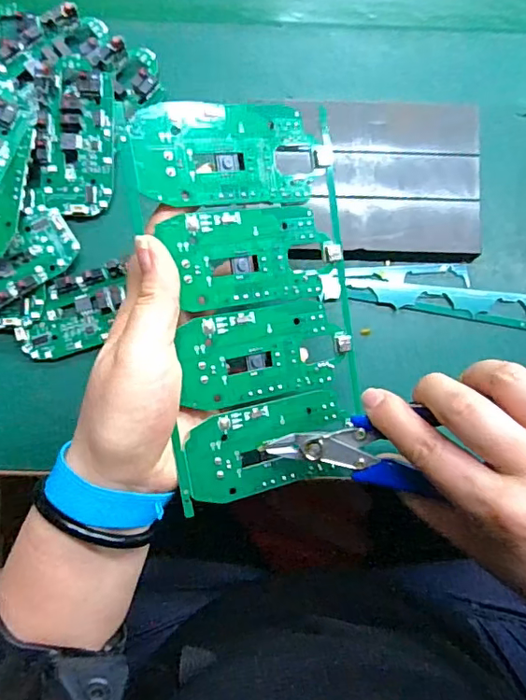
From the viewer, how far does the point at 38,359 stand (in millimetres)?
325

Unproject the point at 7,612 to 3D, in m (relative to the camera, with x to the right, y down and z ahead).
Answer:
(-0.119, 0.123, 0.237)

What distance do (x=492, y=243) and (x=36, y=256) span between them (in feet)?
0.944

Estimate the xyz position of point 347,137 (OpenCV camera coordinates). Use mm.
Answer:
(53, -133, 344)

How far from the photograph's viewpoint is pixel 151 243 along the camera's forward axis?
0.231 metres

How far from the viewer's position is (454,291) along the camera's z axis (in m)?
0.340

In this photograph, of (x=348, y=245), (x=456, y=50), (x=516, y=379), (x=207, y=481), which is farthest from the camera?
(x=456, y=50)

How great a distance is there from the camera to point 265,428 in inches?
10.64

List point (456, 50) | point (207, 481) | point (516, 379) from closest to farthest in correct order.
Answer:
1. point (516, 379)
2. point (207, 481)
3. point (456, 50)

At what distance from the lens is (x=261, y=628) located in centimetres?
37.9

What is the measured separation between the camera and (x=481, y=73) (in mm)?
365

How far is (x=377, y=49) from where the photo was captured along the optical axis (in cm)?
36.4

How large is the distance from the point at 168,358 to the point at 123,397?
25 mm

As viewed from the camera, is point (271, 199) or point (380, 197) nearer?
point (271, 199)

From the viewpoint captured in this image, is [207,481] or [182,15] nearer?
[207,481]

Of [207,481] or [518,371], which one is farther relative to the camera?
[207,481]

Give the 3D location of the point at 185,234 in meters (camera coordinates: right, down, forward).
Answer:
(-0.036, -0.053, 0.249)

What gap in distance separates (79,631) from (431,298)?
0.899 ft

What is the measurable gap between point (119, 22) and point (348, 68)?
0.520ft

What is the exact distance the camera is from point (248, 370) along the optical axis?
26.6 centimetres

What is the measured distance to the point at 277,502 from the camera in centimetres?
62.9

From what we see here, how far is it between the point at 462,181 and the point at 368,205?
2.47 inches

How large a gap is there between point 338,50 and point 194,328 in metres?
0.233
